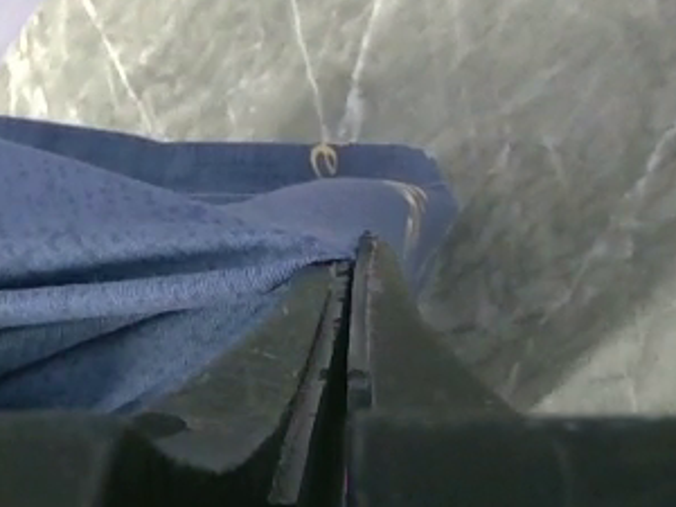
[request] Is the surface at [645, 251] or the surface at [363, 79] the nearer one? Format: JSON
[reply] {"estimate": "surface at [645, 251]"}
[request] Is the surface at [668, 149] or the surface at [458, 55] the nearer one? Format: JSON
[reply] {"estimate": "surface at [668, 149]"}
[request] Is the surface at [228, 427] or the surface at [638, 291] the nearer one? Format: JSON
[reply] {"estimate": "surface at [228, 427]"}
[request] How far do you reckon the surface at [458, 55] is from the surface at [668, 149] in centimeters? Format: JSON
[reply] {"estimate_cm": 12.2}
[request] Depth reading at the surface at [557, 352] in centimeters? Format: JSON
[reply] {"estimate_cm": 41.8}
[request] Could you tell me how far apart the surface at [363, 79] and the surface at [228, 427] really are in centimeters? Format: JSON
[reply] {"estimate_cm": 42.8}
